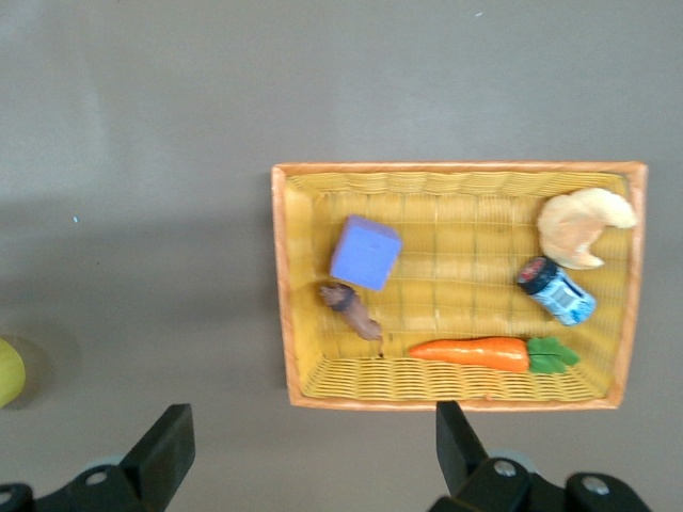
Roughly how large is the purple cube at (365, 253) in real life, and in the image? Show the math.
Physical span ≈ 7.5 cm
Edges: (355, 284), (376, 223)
Span in pixels = sqrt((376 - 355)^2 + (284 - 223)^2) = 65 px
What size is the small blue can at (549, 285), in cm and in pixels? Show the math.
Physical span ≈ 9.0 cm
Edges: (526, 264), (586, 319)
Span in pixels = sqrt((586 - 526)^2 + (319 - 264)^2) = 81 px
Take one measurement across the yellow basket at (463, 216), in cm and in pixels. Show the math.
Physical span ≈ 39.9 cm
Edges: (279, 286), (639, 286)
Span in pixels = 639 - 279 = 360 px
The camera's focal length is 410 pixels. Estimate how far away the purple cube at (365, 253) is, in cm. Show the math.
Distance = focal length * physical span / span in pixels = 410 * 7.5 / 65 = 47.3 cm
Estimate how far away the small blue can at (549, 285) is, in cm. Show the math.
Distance = focal length * physical span / span in pixels = 410 * 9.0 / 81 = 45.6 cm
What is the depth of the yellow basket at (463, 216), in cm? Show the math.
Distance = focal length * physical span / span in pixels = 410 * 39.9 / 360 = 45.4 cm
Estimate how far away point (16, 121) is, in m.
0.50
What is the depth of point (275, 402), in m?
0.56
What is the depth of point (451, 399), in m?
0.49
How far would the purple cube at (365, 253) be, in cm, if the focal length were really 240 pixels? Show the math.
Distance = focal length * physical span / span in pixels = 240 * 7.5 / 65 = 27.7 cm
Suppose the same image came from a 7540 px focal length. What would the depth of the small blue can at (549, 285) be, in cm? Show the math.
Distance = focal length * physical span / span in pixels = 7540 * 9.0 / 81 = 837.8 cm
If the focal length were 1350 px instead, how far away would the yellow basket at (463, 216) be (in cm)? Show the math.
Distance = focal length * physical span / span in pixels = 1350 * 39.9 / 360 = 149.6 cm
